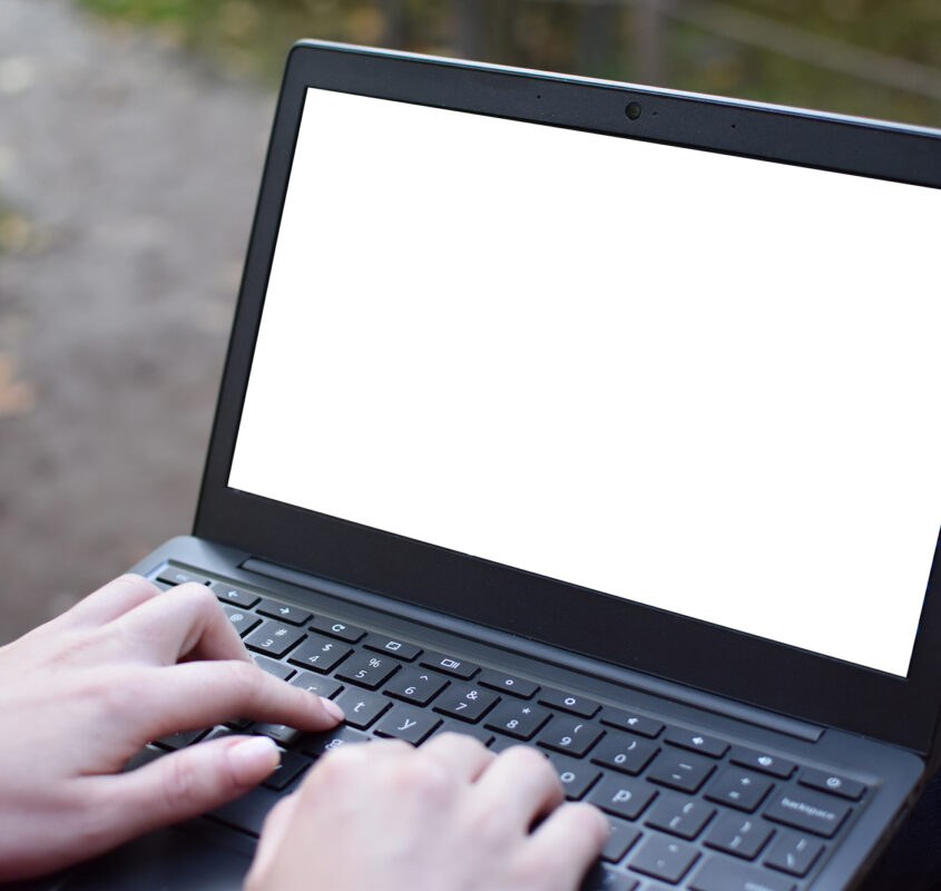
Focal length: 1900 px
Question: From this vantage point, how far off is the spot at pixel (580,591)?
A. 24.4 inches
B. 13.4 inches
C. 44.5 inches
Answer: A

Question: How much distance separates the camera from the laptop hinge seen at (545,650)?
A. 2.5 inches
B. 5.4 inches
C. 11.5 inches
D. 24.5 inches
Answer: D

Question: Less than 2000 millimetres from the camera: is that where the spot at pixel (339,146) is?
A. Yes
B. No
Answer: A

